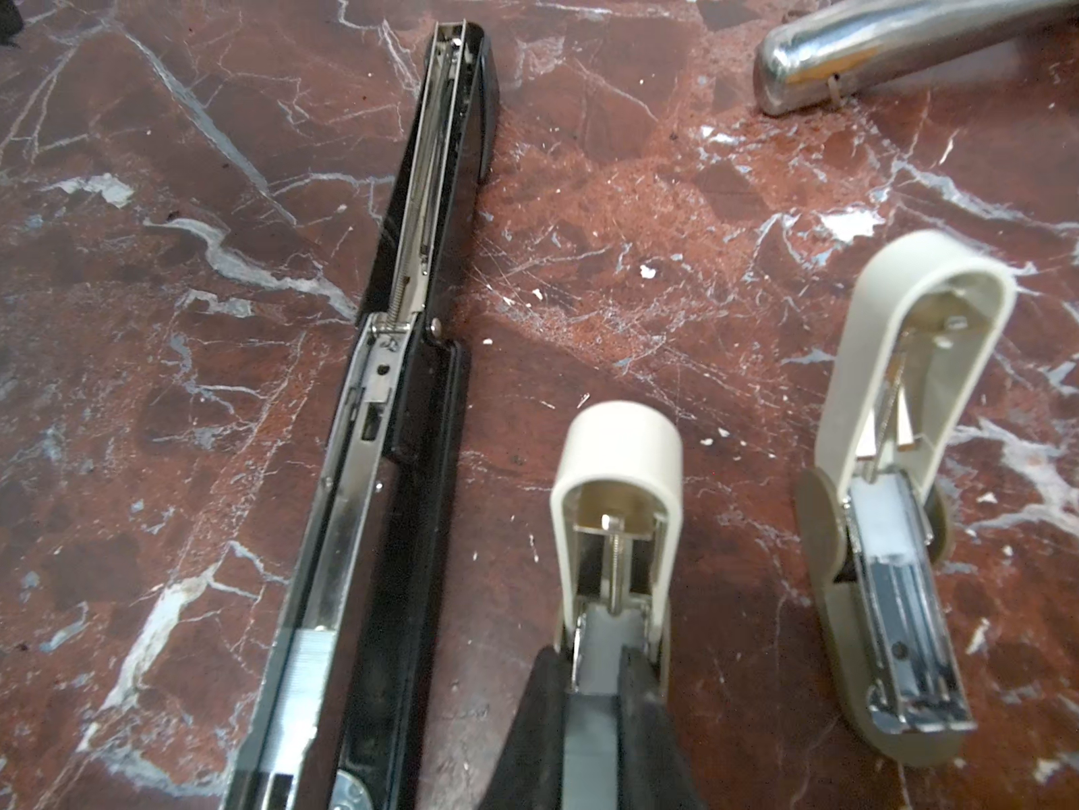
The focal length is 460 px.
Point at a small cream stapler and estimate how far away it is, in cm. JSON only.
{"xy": [932, 305], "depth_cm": 8.5}
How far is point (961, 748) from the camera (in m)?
0.112
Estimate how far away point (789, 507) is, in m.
0.137
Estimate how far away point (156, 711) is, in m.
0.134
